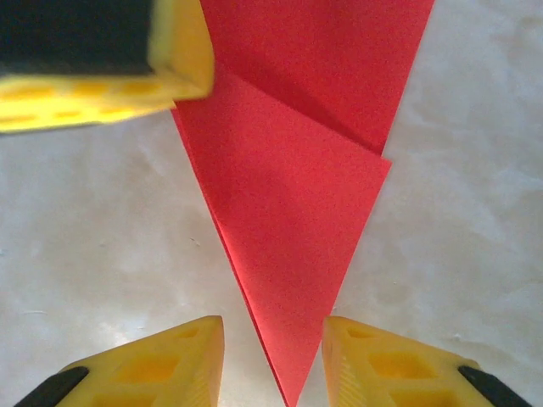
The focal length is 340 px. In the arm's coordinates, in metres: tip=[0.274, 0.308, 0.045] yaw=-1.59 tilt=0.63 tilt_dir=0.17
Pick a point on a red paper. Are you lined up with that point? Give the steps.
Red paper: pixel (291, 188)
Where the gripper would land if lowered vertically: (285, 315)
Error right in the picture ≈ 0.003 m
Error up in the picture ≈ 0.049 m
Picture right, in the arm's axes = (cos(yaw), sin(yaw)) = (cos(-1.59), sin(-1.59)) = (-0.019, -1.000)
Picture up, in the arm's axes = (-sin(yaw), cos(yaw)) = (1.000, -0.019)
Move = error right × picture right + error up × picture up = 0.003 × (-0.019, -1.000) + 0.049 × (1.000, -0.019) = (0.049, -0.004) m
New position = tip + move = (0.274, 0.308) + (0.049, -0.004) = (0.323, 0.304) m
Length of the move = √(0.049² + (-0.004)²) = 0.049 m
Lined up (within 0.02 m)? 0.049 ≥ 0.02, so no
